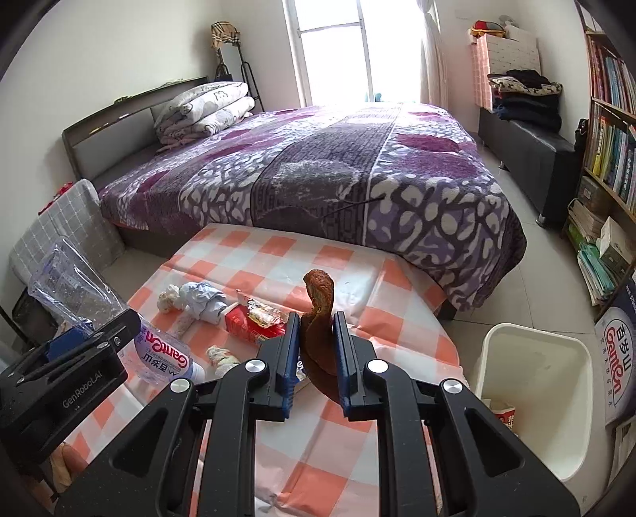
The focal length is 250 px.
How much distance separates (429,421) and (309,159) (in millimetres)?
573

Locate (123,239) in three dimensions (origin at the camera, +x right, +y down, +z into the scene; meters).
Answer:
(-1.130, -0.117, 1.093)

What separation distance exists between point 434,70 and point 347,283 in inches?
86.16

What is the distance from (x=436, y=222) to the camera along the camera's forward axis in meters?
0.388

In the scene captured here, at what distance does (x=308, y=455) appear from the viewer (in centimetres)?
19.5

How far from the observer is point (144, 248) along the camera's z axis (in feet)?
3.367

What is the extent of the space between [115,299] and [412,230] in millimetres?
428

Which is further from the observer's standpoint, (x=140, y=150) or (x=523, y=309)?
(x=140, y=150)

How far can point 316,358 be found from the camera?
0.113 metres

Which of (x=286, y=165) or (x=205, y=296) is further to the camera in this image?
(x=286, y=165)

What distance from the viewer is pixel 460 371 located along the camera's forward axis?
0.814 feet

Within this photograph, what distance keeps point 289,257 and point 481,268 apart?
0.340 metres

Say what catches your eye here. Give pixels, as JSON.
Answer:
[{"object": "white bin", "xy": [533, 402]}]

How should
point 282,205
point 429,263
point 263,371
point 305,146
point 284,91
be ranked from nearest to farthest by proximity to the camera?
point 263,371 → point 429,263 → point 282,205 → point 305,146 → point 284,91

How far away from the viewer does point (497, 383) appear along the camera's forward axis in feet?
1.056

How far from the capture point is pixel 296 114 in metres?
1.371

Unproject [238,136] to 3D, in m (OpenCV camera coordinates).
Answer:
(-0.404, -0.624, 1.086)

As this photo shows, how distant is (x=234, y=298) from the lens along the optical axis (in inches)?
14.29
